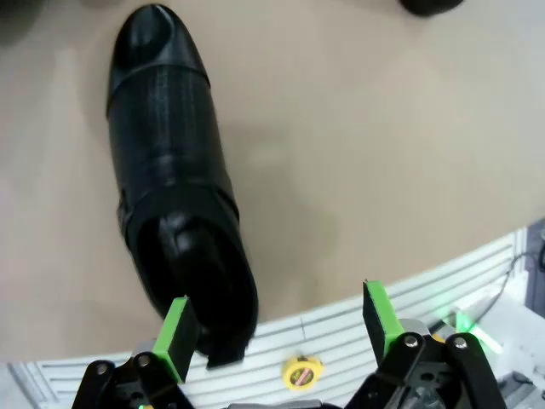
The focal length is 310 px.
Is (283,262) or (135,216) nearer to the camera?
(135,216)

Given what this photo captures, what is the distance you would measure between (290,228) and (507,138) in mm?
310

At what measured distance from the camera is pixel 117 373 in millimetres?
89

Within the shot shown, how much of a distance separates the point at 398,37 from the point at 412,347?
11.64 inches

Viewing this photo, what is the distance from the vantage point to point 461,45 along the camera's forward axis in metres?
0.281

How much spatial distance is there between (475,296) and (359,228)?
423mm

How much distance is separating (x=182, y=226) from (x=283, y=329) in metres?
0.338

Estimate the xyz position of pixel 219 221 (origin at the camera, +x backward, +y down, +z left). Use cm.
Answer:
(-16.7, 0.6, 3.0)

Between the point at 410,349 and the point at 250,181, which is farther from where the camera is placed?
the point at 250,181

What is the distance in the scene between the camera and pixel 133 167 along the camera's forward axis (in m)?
0.175

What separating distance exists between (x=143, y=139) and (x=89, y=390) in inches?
5.75

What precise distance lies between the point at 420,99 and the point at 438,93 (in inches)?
1.14

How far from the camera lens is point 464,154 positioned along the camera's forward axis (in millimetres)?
300

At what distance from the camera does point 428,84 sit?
0.280m

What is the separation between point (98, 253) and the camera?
0.245m

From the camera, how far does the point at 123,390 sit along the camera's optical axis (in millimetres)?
85

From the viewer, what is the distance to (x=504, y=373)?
44.5cm

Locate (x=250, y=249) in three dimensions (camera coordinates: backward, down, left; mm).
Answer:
(-271, 35, 20)

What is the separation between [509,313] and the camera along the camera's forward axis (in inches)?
17.82

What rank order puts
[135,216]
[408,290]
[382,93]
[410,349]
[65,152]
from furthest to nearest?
[408,290], [382,93], [65,152], [135,216], [410,349]

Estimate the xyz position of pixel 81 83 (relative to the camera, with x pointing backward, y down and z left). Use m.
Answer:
(-0.220, -0.111, 0.170)

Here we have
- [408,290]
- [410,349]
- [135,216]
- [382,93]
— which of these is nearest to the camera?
[410,349]
